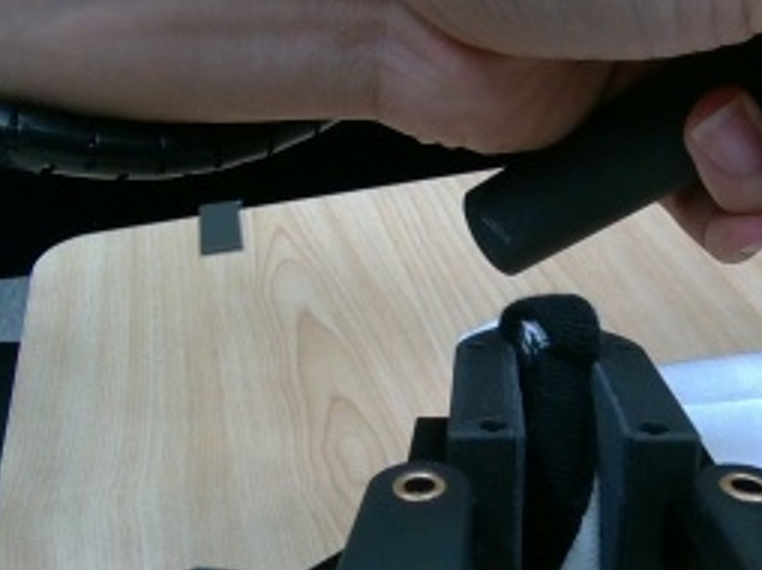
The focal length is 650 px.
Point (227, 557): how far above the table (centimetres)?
0.0 centimeters.
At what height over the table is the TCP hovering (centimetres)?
12.6 centimeters.
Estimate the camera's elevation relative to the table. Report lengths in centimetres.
20.8 centimeters.
